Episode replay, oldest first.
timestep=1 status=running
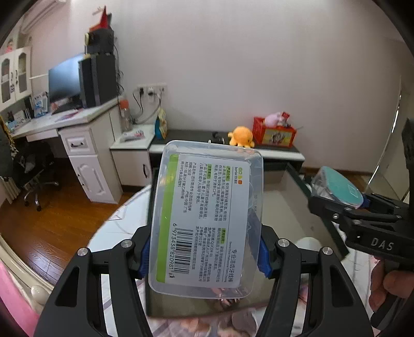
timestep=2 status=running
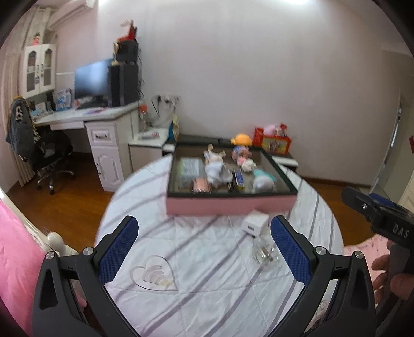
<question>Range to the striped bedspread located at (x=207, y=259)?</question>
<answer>22.7cm</answer>
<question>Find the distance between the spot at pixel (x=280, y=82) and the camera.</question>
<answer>121.7cm</answer>
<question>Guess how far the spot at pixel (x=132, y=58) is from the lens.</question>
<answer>101.0cm</answer>
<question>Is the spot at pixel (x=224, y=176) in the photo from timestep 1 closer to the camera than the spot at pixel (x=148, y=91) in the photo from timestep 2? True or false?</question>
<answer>true</answer>
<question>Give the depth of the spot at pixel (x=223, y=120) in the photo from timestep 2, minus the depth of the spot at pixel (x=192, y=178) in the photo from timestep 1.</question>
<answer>138.0cm</answer>
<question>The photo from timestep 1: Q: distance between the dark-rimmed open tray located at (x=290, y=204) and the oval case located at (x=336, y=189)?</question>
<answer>19.1cm</answer>
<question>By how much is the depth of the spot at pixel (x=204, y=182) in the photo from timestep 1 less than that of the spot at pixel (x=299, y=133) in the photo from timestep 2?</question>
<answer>137.9cm</answer>
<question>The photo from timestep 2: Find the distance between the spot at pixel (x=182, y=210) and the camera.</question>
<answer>29.7cm</answer>
